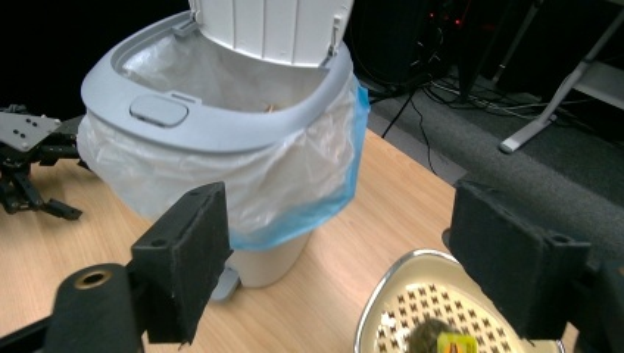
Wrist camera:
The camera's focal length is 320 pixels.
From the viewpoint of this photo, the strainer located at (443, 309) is 282 millimeters away.
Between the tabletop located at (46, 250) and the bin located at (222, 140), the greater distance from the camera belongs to the tabletop.
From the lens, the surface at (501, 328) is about 273 millimeters away.
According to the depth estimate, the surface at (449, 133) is 1697 millimeters from the camera.
